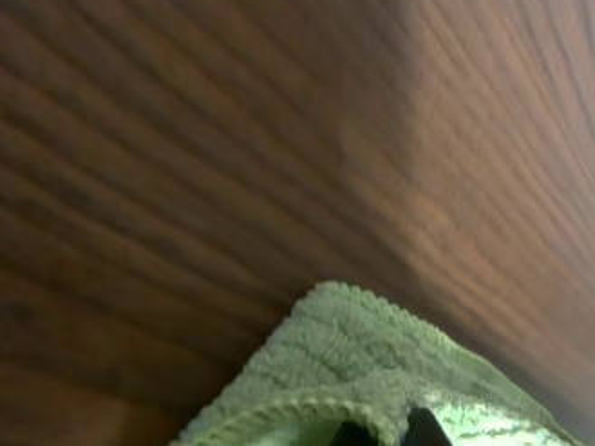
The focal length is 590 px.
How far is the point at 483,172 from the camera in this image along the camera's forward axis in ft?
0.54

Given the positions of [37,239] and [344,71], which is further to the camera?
[344,71]

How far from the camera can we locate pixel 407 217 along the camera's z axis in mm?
144

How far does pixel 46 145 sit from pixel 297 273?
0.181 ft

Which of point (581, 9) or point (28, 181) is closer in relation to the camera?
point (28, 181)

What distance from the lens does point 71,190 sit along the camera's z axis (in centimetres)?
8.9

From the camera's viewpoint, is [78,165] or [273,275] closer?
[78,165]

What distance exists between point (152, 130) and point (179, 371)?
44 millimetres

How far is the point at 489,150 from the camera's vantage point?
162mm

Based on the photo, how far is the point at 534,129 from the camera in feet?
0.58

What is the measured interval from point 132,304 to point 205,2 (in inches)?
1.95

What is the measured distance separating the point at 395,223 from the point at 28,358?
8.3 centimetres

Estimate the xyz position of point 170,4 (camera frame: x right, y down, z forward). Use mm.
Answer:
(-18, -33, 92)

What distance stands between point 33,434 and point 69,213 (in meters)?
0.03

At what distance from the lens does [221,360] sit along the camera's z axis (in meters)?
0.12

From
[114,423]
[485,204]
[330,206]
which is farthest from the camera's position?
[485,204]

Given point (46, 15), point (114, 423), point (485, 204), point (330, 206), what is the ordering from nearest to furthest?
point (46, 15), point (114, 423), point (330, 206), point (485, 204)

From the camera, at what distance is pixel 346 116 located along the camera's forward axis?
0.12 m

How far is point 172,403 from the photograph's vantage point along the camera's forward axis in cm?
11.0

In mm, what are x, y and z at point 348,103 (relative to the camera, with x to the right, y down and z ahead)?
(11, -25, 121)

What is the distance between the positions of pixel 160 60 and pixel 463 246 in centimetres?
10.5

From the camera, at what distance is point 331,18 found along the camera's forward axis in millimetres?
113

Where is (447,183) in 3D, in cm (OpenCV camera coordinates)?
(4.0, -1.1, 15.2)
